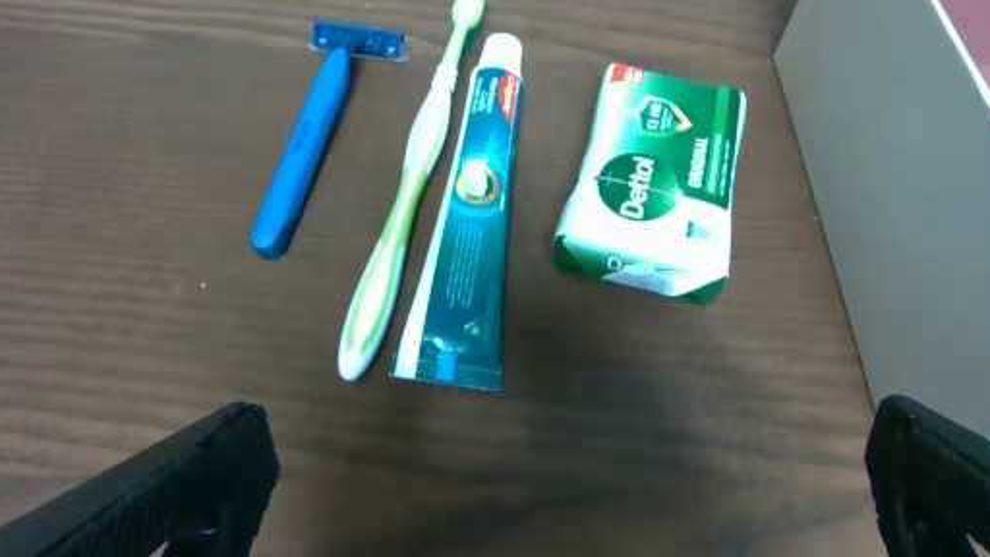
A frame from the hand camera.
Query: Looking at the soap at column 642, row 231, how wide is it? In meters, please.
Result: Around 0.052 meters
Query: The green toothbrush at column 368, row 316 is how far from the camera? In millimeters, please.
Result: Around 202 millimeters
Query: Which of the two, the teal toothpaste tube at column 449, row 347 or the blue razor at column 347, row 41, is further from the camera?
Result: The blue razor
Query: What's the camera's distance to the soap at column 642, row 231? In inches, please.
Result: Around 8.0 inches
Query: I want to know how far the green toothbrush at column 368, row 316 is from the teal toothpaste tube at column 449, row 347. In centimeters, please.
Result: Around 2.9 centimeters
